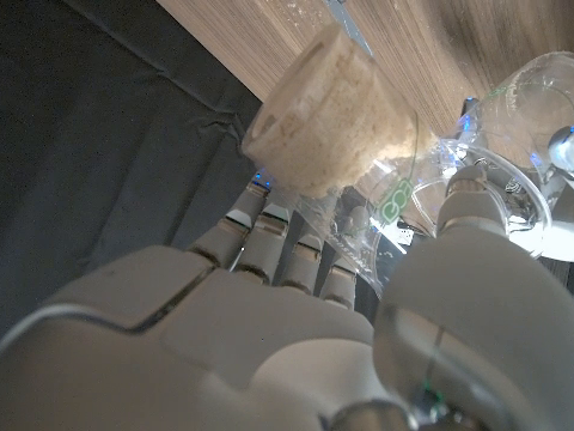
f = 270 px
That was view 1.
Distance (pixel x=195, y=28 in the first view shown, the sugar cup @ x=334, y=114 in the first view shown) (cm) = 46.2
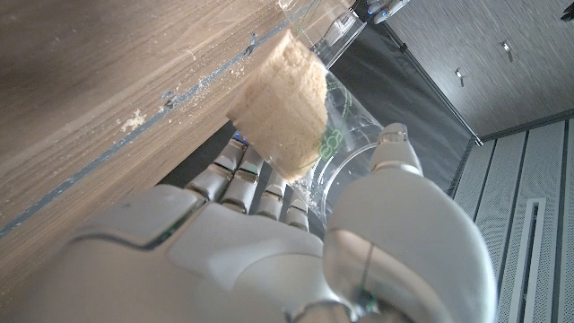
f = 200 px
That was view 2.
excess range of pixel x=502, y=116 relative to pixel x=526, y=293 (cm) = 71.2
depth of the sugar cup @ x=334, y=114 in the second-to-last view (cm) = 9.3
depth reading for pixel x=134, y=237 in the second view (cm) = 5.4
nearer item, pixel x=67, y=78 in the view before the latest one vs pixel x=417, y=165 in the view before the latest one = pixel x=417, y=165 in the view before the latest one
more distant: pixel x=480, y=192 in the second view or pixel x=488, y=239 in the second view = pixel x=480, y=192 in the second view
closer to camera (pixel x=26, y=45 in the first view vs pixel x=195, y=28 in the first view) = pixel x=26, y=45 in the first view
